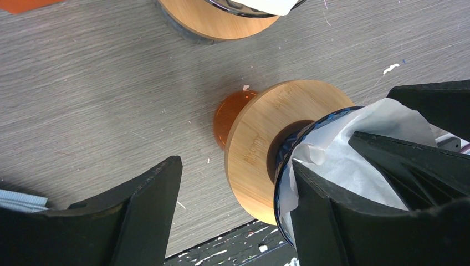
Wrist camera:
Prompt: The filter within 0.05 m of the fingers' ends? Return a boolean.
Response: false

Prompt: The wooden collar within 0.03 m of the fingers' ends? Return a boolean.
Response: false

Prompt: The orange cup within 0.4 m of the fingers' ends? Return a boolean.
Response: true

